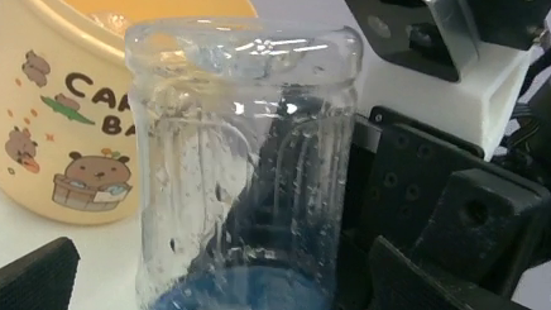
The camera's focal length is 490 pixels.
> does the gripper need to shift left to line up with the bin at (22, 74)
Yes.
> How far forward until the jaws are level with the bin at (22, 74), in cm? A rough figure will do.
Roughly 25 cm ahead of the tips.
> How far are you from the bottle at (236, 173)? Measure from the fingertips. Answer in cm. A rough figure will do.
3 cm.
